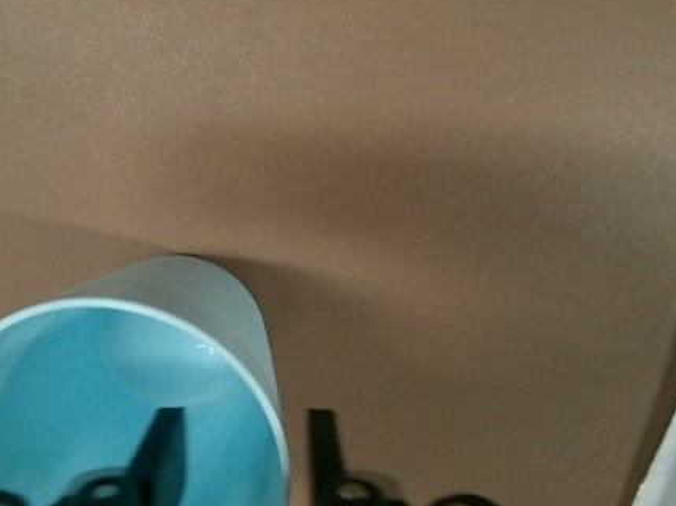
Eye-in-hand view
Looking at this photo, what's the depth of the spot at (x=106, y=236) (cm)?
Somewhere near 19.2 cm.
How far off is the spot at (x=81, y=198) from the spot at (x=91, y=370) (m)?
That's roughly 0.055 m.
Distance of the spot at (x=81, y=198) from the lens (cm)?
The depth is 18.9 cm.
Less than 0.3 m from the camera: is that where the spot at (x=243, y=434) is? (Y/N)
Y
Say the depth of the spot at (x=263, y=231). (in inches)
7.7 in from the camera.
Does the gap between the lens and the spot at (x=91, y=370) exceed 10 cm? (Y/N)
Y
